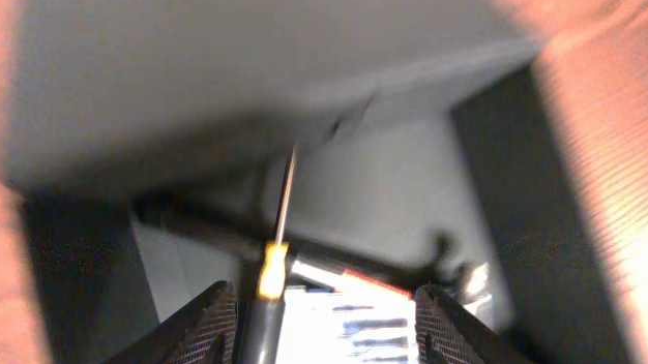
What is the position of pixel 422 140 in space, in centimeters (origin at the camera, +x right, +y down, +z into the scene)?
(6.3, -2.7, 21.3)

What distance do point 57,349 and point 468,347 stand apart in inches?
4.68

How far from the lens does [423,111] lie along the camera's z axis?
19.6cm

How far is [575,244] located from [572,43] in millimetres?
180

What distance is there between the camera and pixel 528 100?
15.9cm

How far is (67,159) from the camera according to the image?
0.356 feet

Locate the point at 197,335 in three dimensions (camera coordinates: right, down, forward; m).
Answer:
(-0.026, 0.032, 0.069)

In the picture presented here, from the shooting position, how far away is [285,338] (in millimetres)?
179

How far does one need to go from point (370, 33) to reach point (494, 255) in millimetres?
157

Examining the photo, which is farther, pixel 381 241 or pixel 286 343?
pixel 381 241

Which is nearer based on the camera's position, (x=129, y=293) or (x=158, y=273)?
(x=129, y=293)

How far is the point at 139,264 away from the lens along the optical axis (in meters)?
0.172

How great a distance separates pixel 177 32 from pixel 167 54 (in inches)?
0.51

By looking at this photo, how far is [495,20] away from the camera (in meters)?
0.145

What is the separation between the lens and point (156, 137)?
0.113 meters

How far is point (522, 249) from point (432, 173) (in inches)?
2.60

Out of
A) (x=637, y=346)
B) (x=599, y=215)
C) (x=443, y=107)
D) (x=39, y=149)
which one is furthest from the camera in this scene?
(x=599, y=215)

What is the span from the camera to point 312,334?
0.181 m

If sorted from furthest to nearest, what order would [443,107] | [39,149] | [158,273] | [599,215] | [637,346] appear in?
[599,215] > [443,107] > [158,273] > [637,346] > [39,149]

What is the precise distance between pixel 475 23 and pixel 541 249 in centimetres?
11.7

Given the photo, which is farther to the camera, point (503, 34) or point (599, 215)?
point (599, 215)

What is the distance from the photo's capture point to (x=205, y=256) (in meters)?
0.183

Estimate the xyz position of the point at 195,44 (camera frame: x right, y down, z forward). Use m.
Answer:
(-0.051, -0.054, 0.134)
